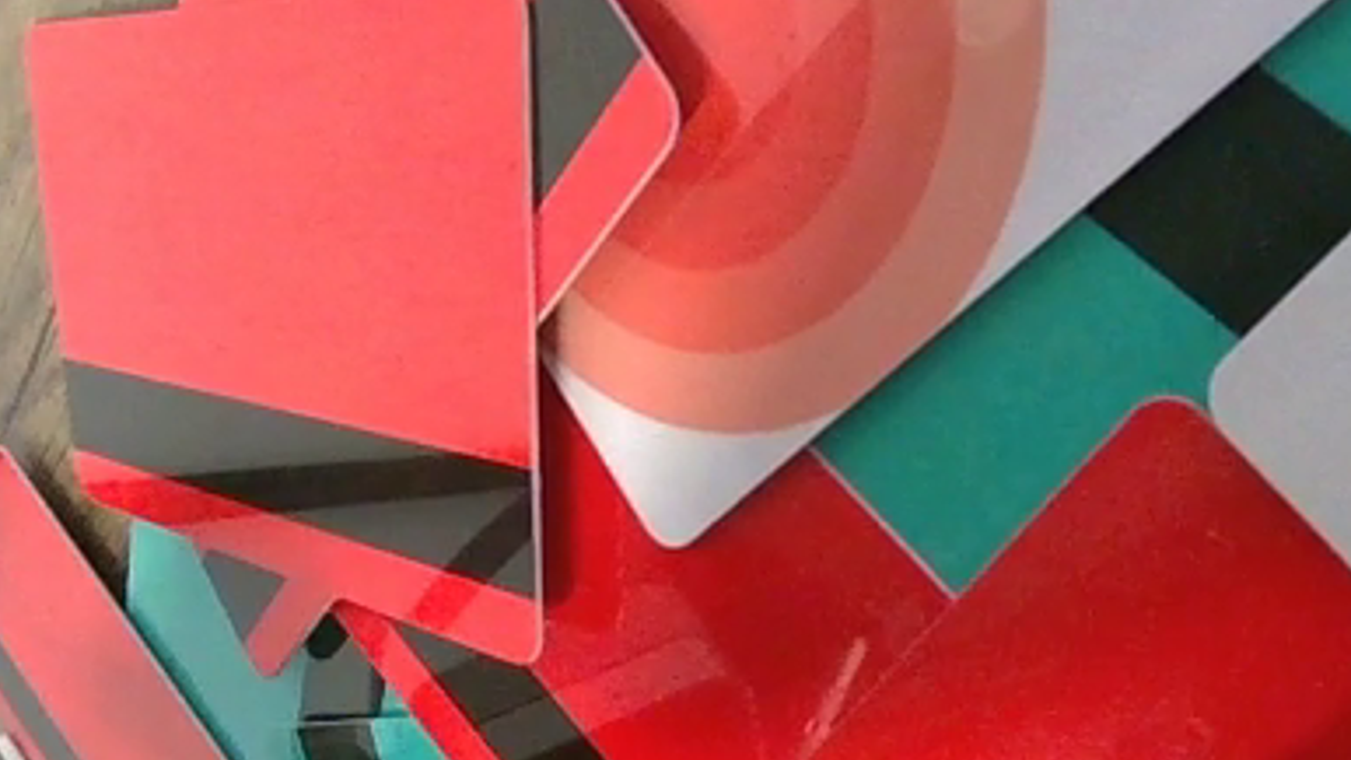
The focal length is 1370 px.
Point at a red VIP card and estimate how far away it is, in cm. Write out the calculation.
Location: (288, 183)
Endpoints: (276, 0), (293, 574)
Span in the image = sqrt((293 - 276)^2 + (574 - 0)^2) = 574 px
True span: about 5.5 cm
Depth = focal length * true span / span in the image = 1370 * 5.5 / 574 = 13.1 cm
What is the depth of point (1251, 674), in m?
0.080
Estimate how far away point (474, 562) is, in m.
0.121
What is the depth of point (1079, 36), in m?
0.076
